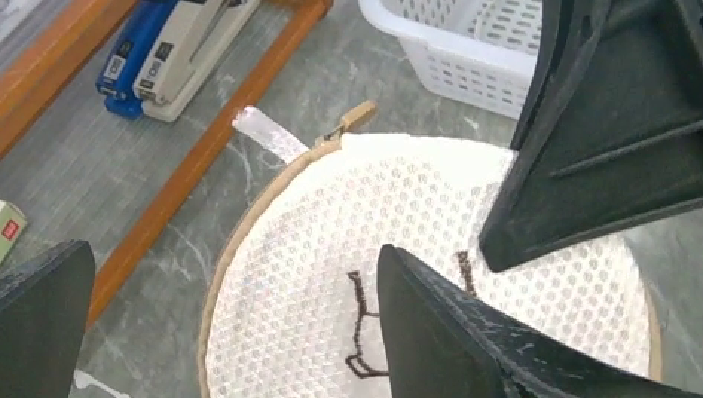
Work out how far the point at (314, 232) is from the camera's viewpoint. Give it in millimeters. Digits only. 229
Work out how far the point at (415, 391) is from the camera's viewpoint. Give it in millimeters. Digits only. 118
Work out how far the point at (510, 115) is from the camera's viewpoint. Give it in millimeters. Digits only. 470
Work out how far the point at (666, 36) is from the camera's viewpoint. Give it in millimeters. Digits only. 195
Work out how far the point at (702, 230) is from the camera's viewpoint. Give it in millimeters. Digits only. 430
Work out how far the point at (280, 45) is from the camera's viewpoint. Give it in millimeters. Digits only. 517
